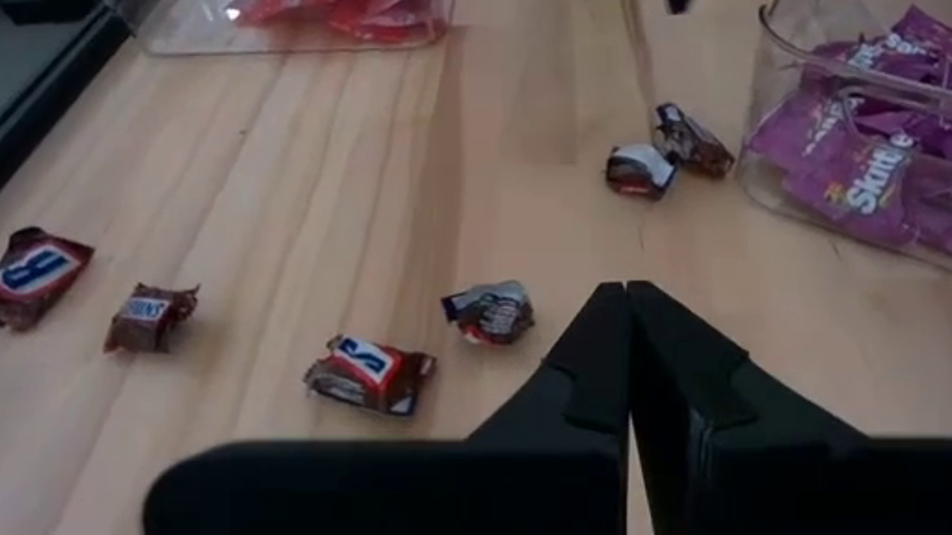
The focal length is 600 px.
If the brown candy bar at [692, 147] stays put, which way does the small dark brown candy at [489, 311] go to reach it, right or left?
right
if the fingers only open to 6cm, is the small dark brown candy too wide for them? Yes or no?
no
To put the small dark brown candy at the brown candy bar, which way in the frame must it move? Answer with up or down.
up
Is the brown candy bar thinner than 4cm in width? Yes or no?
yes
